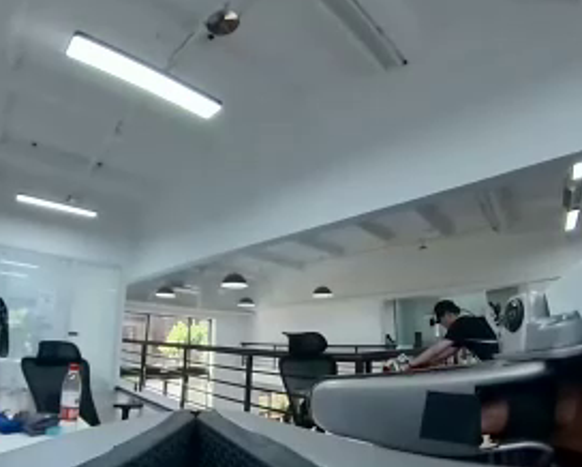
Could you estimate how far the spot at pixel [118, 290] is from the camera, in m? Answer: 5.480 metres
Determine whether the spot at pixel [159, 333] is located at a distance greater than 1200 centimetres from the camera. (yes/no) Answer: no
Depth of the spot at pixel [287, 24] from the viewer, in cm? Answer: 267.1 centimetres
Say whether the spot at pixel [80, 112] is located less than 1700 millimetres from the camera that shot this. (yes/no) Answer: no
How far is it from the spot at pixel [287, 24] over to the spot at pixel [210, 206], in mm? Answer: 2521 millimetres
